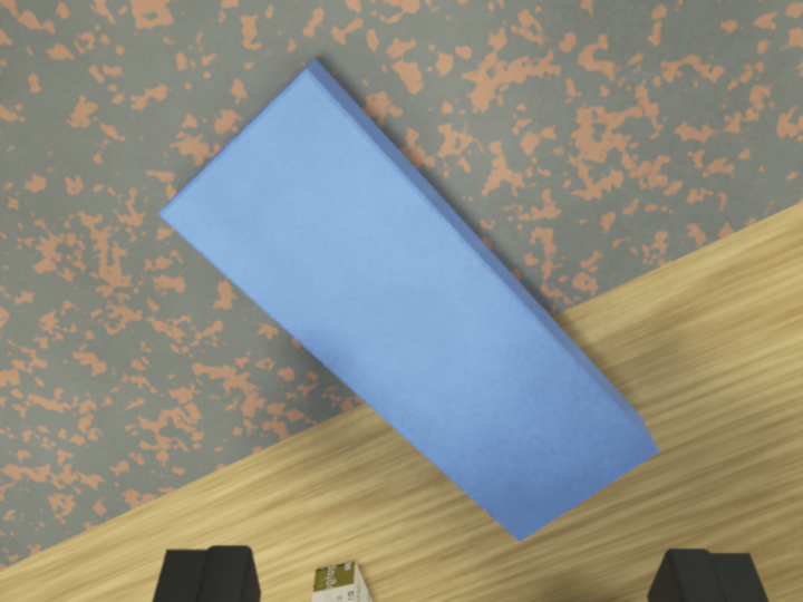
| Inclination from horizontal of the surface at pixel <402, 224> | 0 deg |
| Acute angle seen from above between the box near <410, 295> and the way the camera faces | 41 deg |
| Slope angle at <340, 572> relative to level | 90 deg |
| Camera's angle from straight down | 26 deg |
